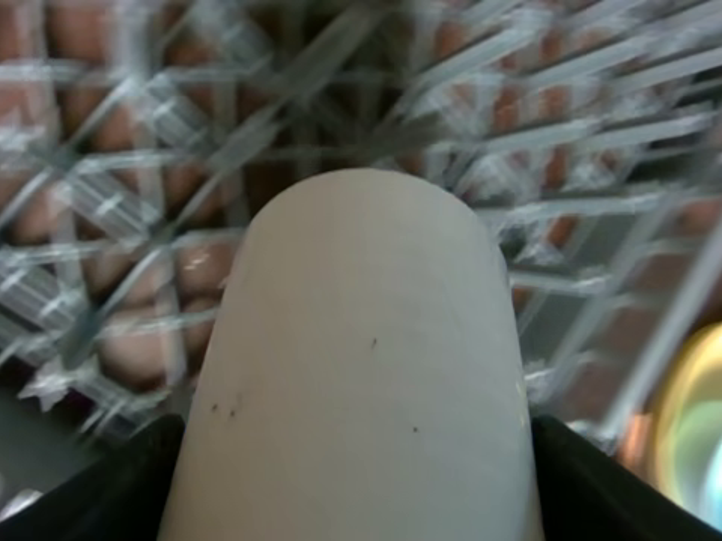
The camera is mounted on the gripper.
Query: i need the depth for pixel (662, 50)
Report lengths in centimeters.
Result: 35.5 cm.
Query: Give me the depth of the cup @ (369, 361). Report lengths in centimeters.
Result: 7.6 cm.
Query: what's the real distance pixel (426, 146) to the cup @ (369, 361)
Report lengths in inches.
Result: 9.0 in.
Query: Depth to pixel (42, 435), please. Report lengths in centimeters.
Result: 21.9 cm.
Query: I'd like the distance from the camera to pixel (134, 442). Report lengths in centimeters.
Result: 7.9 cm.
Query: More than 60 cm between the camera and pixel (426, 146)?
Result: Nope.
